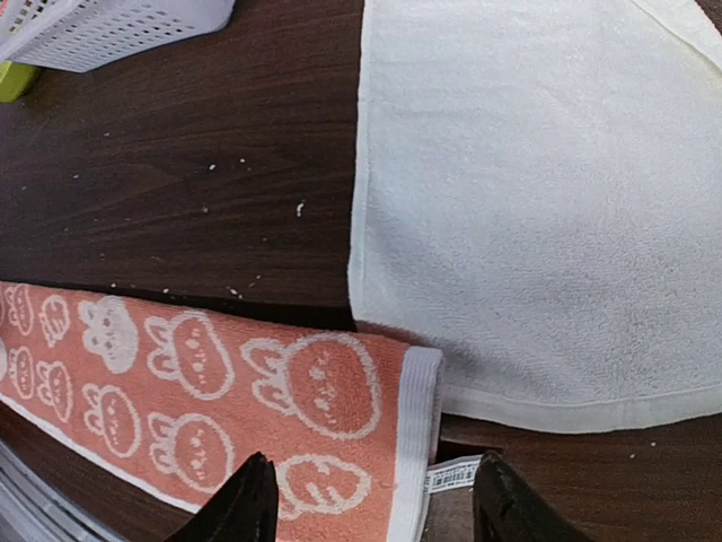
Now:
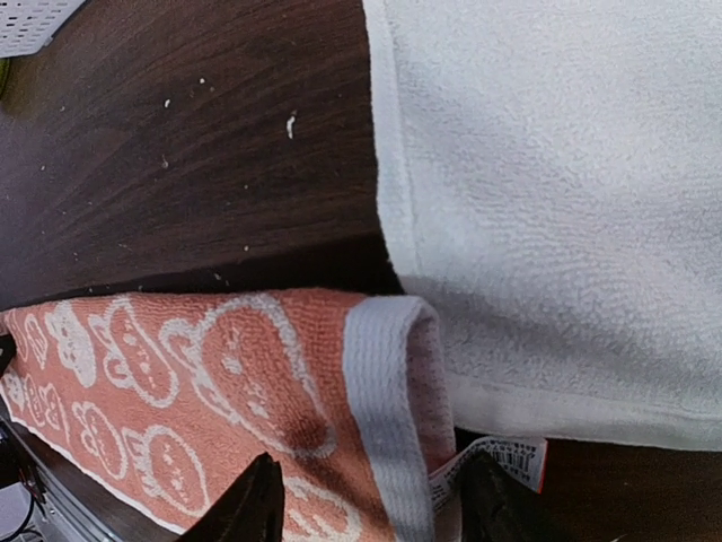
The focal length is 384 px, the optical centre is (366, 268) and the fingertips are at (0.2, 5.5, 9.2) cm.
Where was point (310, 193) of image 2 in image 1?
[305, 251]
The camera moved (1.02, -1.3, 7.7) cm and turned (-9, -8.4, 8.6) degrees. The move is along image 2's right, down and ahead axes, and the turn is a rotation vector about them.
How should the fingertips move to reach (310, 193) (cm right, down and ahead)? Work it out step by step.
Same point in image 1: (305, 251)
Lens distortion: small
With the camera's turn undone = (305, 251) rotated by (9, 8.4, -8.6) degrees = (355, 196)
Parallax in x = 355 − 310 = 45 px
Pixels from centre = 355 − 366 = -11 px
Depth = (focal length × move right − pixels from centre × move ahead) ÷ parallax = (384 × 1.02 − (-11) × 7.7) ÷ 45 = (391.68 − (-84.7)) ÷ 45 = 476.38 ÷ 45 = 10.6 cm
Right of the camera = (x − centre x) × depth ÷ focal length = (310 − 366) × 10.6 ÷ 384 = -1.5 cm
Down from the camera = (y − centre y) × depth ÷ focal length = (193 − 268) × 10.6 ÷ 384 = -2.1 cm
Offset = (right, down, depth) − fingertips = (-1.5, -2.1, 10.6) − (0.2, 5.5, 9.2) = (-1.7, -7.6, 1.4) cm
If I closed now, would that point be between the fingertips? no
